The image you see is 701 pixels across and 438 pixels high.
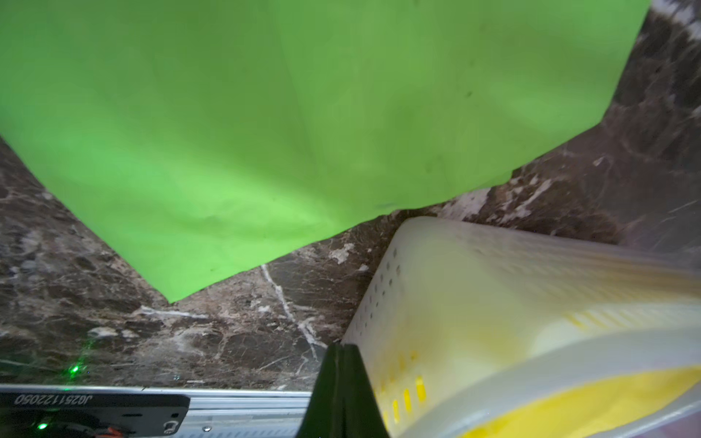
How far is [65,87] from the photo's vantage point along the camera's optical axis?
8.6 centimetres

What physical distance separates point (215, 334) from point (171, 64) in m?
0.18

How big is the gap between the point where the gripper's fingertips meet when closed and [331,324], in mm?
132

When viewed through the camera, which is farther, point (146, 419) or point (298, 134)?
point (146, 419)

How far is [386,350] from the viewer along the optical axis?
0.14m

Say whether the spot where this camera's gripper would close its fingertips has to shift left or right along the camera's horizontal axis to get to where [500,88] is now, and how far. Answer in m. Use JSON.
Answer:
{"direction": "right", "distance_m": 0.073}

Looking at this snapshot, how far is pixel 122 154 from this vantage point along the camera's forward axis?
100 mm

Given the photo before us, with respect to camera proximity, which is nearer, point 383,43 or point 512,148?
point 383,43

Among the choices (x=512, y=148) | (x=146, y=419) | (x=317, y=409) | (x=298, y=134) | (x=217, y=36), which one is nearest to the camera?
(x=317, y=409)

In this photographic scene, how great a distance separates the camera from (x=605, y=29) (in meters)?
0.11

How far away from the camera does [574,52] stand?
0.11 m

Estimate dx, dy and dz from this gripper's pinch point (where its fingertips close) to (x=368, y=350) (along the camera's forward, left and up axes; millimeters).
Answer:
(61, -16, -29)

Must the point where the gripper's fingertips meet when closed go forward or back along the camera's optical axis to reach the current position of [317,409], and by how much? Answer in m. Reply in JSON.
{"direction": "back", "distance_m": 0.031}

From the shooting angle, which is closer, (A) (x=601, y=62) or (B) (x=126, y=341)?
(A) (x=601, y=62)

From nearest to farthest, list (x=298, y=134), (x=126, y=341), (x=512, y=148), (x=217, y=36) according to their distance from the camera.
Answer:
(x=217, y=36) → (x=298, y=134) → (x=512, y=148) → (x=126, y=341)

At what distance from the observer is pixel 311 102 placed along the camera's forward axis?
0.342 ft

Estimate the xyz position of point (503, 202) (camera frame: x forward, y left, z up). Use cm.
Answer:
(17.6, -11.5, 1.0)

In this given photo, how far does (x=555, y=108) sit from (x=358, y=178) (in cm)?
10.6

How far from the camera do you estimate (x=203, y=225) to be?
122 mm

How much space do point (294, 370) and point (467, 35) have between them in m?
0.29

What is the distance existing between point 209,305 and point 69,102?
13.2 centimetres

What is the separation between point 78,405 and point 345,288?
24.3 cm

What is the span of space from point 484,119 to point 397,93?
1.87 inches

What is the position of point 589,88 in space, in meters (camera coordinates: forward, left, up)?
(0.123, -0.124, 0.061)

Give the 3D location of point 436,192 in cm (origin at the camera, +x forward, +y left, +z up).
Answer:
(14.0, -5.3, 1.4)

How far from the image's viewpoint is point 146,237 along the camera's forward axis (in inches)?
4.87

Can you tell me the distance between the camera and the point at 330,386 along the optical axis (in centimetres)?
7.1
